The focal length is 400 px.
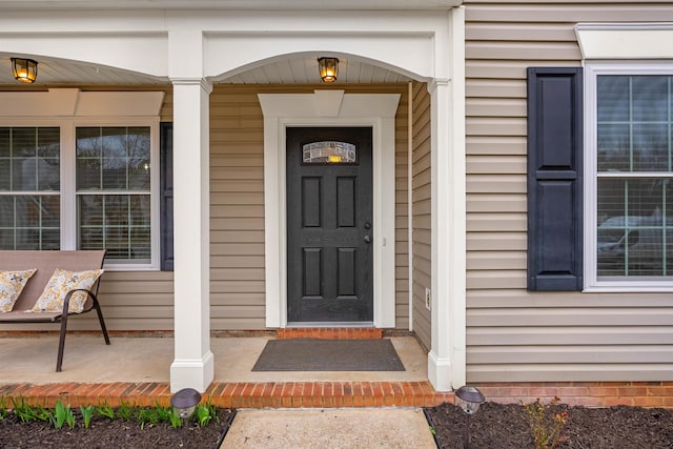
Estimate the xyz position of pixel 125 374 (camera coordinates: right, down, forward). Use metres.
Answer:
(-1.46, 1.04, 2.76)

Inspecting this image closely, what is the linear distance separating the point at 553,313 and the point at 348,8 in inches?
92.7

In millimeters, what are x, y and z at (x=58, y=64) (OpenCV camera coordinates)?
(-2111, -1213, 3020)

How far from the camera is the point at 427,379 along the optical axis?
2.69 metres

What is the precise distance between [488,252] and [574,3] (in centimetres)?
171

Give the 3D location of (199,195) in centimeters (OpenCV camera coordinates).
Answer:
(-86, -19, 250)

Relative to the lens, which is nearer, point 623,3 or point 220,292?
point 623,3

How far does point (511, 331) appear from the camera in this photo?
2604 millimetres

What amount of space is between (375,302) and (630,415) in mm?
1943

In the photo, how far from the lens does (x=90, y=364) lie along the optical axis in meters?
2.95

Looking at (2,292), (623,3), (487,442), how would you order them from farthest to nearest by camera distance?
(2,292)
(623,3)
(487,442)

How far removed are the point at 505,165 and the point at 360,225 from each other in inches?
58.2

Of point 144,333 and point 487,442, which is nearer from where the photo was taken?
point 487,442

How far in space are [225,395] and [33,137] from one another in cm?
306

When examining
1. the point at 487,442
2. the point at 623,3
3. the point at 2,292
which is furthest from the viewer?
the point at 2,292

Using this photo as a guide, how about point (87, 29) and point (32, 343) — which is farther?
point (32, 343)

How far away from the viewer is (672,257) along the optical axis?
8.74 feet

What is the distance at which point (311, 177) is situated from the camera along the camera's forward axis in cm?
371

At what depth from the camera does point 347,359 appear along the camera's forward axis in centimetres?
304

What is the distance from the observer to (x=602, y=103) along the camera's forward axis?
2.61 metres

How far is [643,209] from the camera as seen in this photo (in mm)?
2646

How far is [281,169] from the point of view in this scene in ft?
12.0

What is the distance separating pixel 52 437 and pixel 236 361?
45.7 inches
